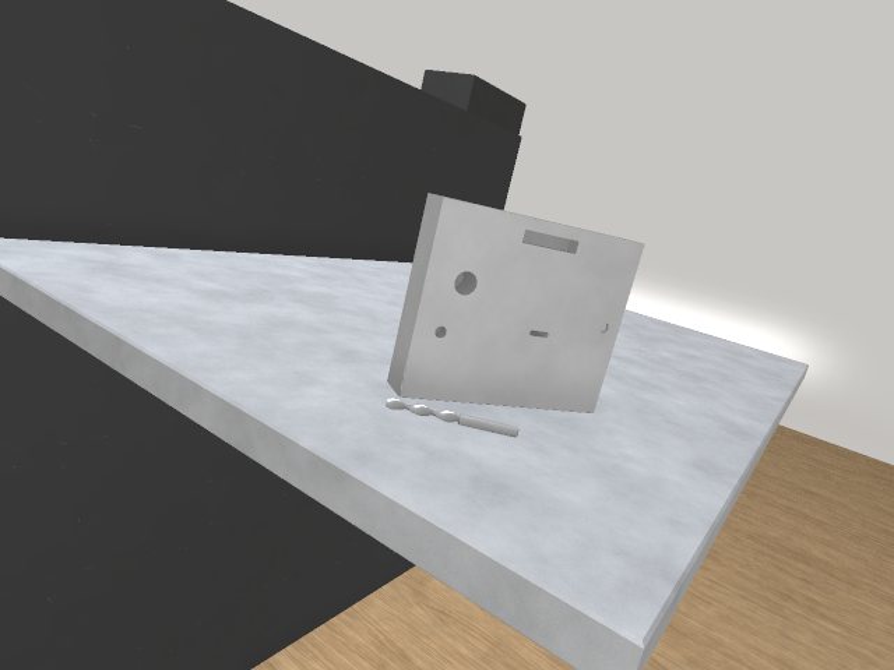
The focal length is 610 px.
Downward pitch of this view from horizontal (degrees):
13
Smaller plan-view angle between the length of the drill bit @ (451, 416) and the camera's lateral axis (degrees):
2
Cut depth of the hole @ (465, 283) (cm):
3
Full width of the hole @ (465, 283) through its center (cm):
2
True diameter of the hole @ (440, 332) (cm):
1
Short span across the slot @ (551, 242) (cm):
1
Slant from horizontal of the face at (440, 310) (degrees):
90
